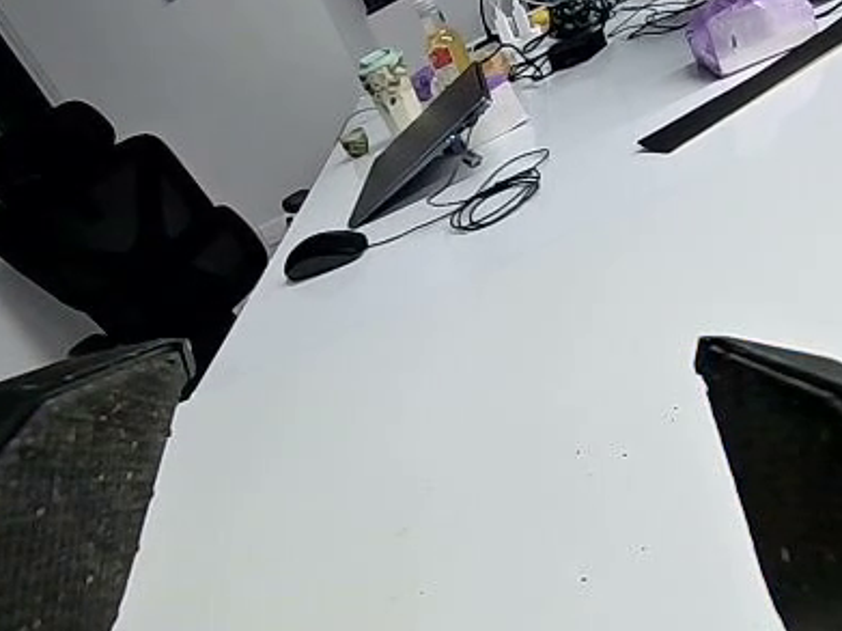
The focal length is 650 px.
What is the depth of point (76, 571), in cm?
6.9
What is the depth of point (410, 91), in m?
1.089
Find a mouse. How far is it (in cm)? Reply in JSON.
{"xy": [324, 250], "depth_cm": 76.0}
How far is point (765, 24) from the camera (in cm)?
65.6
